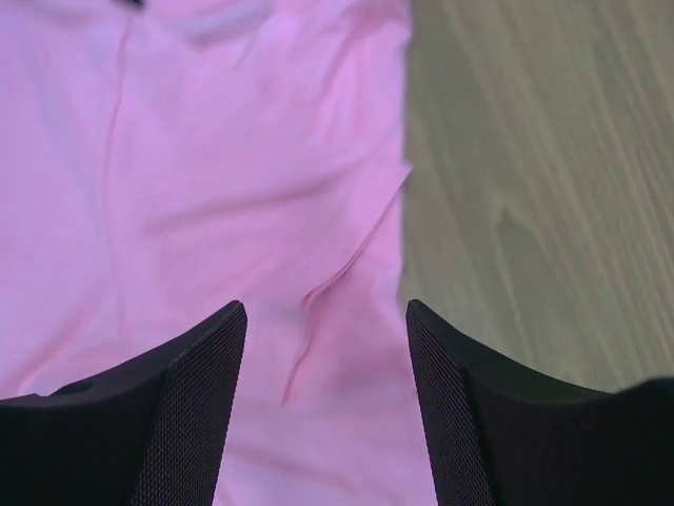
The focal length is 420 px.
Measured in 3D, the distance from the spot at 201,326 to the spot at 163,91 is 7.2 in.
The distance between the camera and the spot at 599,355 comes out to 10.1 in.
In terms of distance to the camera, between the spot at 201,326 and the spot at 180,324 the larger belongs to the spot at 180,324.
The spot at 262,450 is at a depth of 9.6 in.
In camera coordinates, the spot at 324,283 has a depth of 9.5 in.
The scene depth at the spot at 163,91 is 9.6 in.
